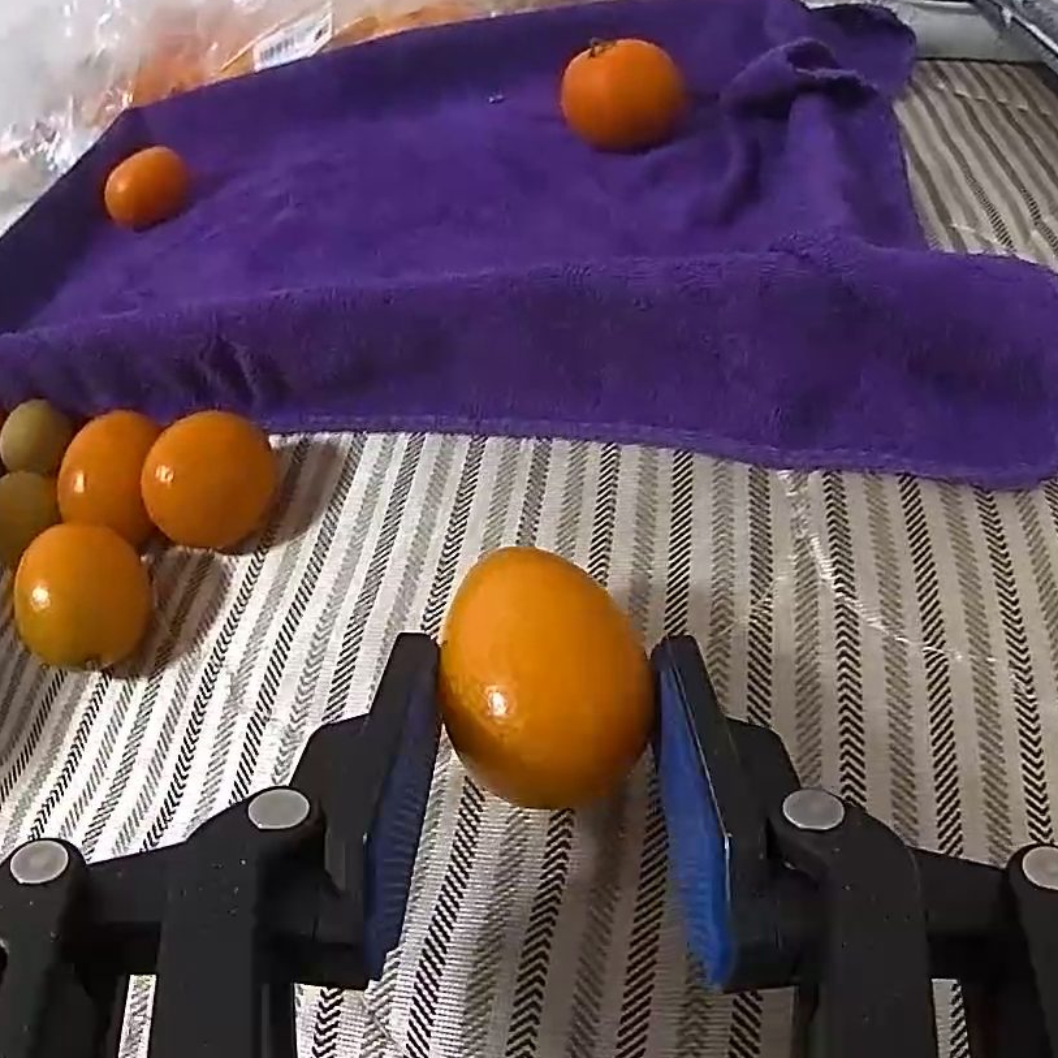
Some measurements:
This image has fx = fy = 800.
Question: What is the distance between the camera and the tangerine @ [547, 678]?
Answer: Roughly 10.3 cm.

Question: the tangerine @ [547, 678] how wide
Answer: Roughly 3.0 cm.

